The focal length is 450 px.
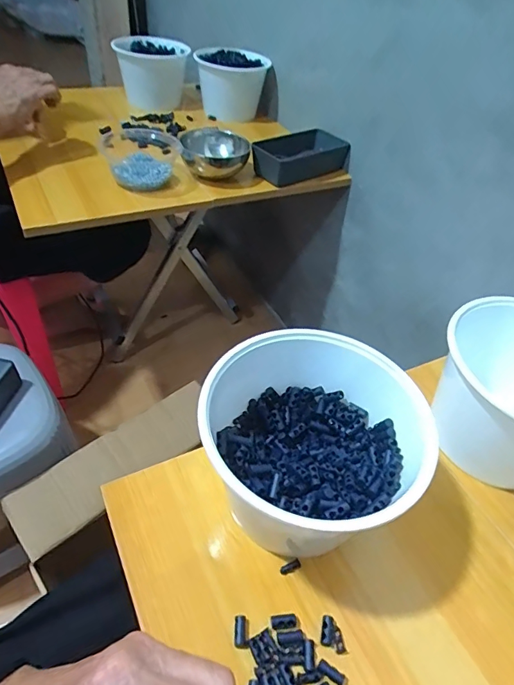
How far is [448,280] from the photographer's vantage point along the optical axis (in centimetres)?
72.0

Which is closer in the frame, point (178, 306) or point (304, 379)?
point (304, 379)

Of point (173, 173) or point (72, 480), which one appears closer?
point (72, 480)

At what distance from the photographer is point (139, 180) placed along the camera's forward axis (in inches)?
31.10

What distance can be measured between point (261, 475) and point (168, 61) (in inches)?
37.31

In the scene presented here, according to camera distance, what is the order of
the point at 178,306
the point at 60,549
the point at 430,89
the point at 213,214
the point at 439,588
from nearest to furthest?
1. the point at 439,588
2. the point at 60,549
3. the point at 430,89
4. the point at 178,306
5. the point at 213,214

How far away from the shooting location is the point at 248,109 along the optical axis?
1.068m

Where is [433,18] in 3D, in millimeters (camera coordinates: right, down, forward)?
(256, -469, 652)

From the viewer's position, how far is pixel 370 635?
329mm

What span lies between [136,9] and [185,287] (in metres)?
1.045

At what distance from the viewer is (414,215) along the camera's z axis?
2.527 ft

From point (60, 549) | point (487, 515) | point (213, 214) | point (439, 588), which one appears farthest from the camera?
point (213, 214)

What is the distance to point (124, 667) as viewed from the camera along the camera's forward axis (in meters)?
0.222

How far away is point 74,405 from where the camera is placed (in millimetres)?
1034

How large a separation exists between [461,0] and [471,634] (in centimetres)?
73.3

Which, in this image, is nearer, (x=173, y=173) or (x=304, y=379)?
(x=304, y=379)

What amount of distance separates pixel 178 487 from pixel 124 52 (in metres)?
0.984

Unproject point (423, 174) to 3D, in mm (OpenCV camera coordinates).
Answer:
(275, -278, 743)

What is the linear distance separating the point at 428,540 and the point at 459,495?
0.189 feet

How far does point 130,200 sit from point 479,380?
0.837 m

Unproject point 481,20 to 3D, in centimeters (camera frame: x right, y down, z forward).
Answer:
(29.4, -42.1, 58.9)

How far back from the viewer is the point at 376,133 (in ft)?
2.674

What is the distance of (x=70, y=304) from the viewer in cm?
111.7
